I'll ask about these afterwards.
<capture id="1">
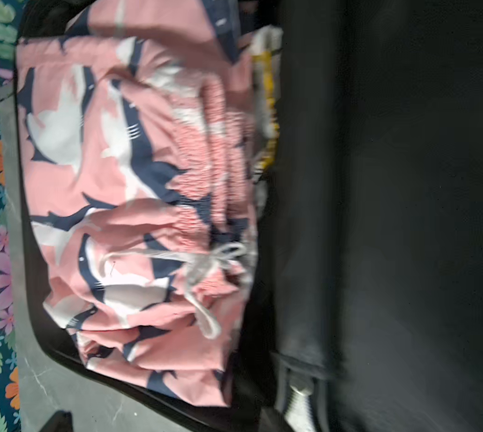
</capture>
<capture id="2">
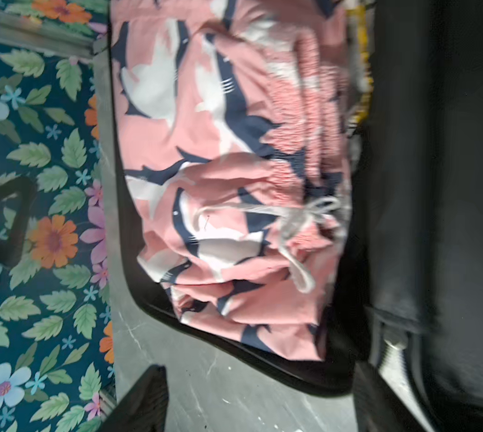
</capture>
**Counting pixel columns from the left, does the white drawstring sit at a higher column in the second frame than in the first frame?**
Yes.

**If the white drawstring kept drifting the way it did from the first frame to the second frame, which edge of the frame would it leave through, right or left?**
Right.

